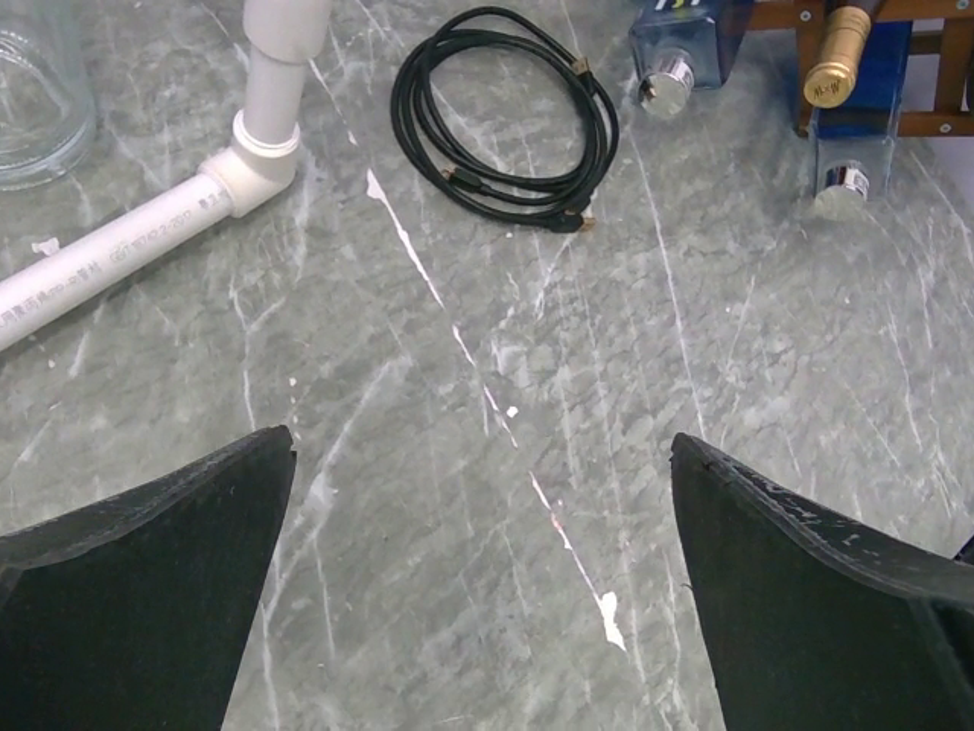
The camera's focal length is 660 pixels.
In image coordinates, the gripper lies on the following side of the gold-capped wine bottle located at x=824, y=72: left.
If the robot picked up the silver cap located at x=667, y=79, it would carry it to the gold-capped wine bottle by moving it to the right in the frame.
